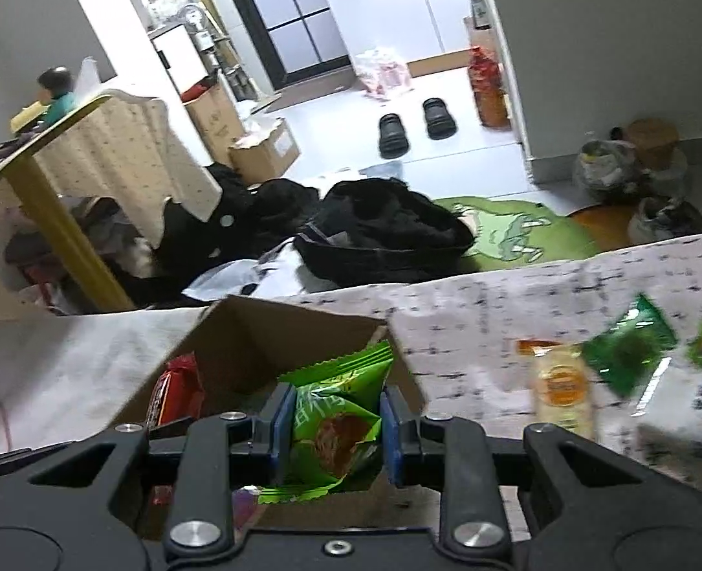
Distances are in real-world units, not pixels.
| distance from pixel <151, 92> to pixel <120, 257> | 0.91 m |
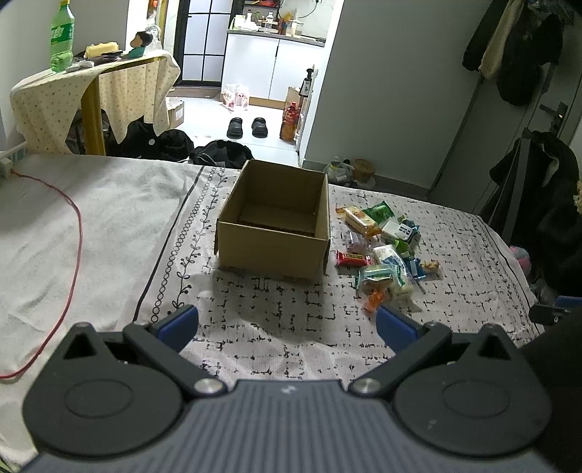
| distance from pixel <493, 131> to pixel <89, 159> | 1.78 m |
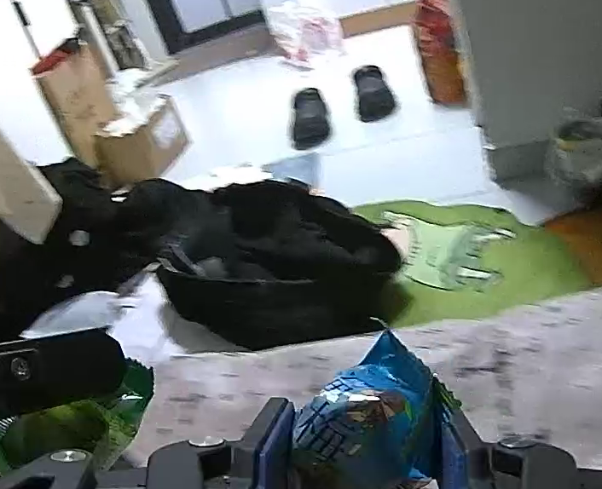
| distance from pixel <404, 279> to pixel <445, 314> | 0.13 m |
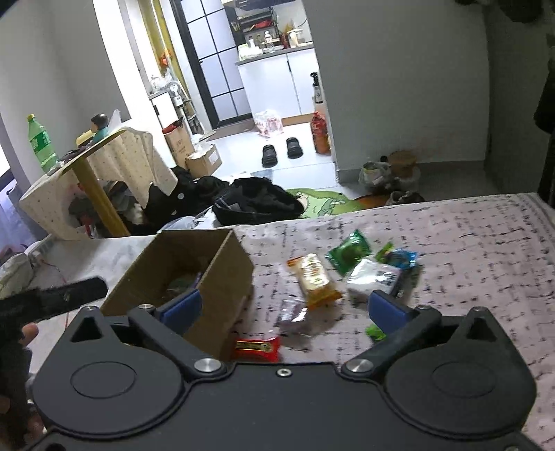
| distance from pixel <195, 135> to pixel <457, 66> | 2.85 m |
